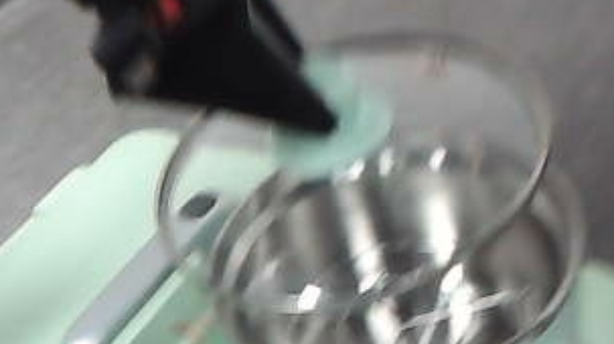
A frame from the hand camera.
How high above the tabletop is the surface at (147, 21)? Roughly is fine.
26 cm
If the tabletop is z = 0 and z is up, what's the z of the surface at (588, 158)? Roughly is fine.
0 cm
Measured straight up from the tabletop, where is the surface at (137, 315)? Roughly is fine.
11 cm
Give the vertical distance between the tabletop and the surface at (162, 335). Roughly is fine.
9 cm
